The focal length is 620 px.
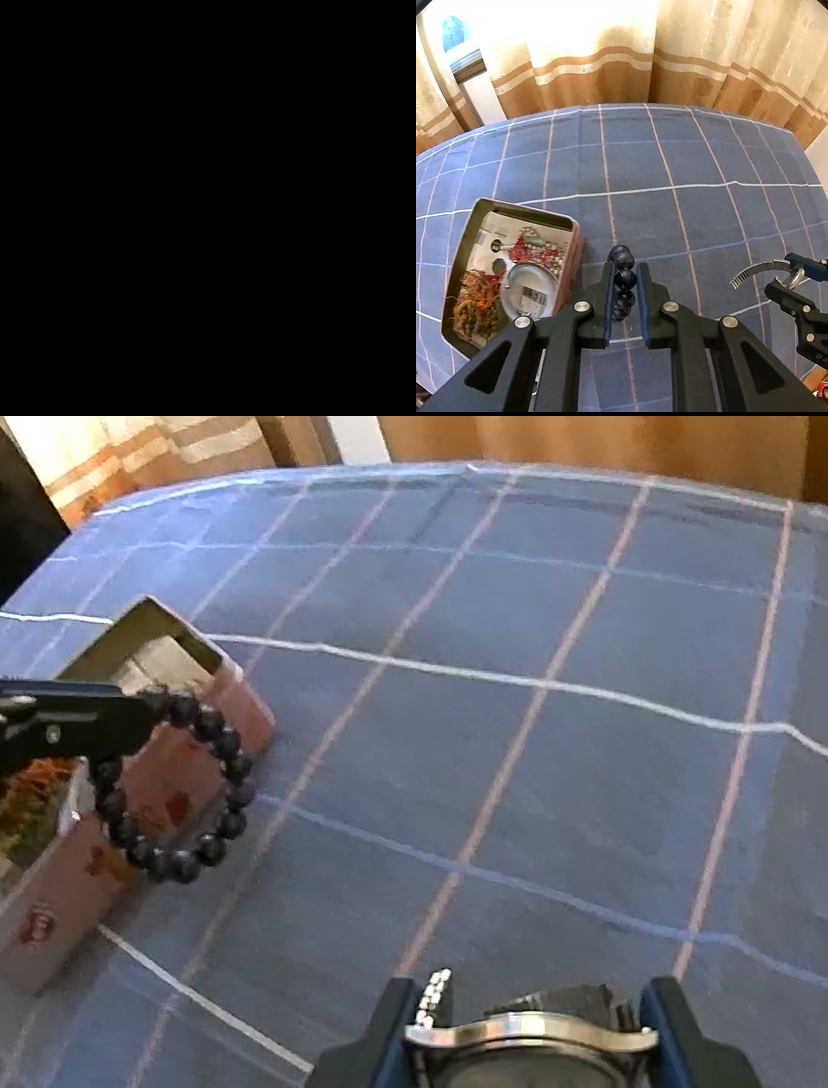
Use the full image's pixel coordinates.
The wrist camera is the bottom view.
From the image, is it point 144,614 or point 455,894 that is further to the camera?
point 144,614

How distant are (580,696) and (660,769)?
5.2 cm

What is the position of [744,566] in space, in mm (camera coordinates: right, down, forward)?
(167, -104, 279)

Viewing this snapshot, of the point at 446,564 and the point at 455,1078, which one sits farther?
the point at 446,564

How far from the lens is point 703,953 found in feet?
0.572

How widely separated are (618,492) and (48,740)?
13.24 inches

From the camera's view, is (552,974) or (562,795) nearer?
(552,974)

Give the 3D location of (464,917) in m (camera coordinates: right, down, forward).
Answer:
(0.017, 0.058, 0.212)

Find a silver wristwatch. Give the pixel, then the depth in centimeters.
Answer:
(532, 1066), 9.0 centimeters

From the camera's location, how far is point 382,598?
0.347 metres

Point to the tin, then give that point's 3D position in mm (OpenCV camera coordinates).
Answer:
(41, 926), at (-183, 74, 249)

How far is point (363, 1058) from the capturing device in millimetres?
86

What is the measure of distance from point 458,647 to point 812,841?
7.35 inches

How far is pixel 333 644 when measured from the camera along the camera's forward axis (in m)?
0.335

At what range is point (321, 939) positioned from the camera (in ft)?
0.742

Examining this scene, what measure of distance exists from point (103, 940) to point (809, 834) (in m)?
0.309

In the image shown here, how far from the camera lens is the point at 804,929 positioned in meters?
0.168

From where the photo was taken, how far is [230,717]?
0.283 meters

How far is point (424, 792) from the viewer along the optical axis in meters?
0.253
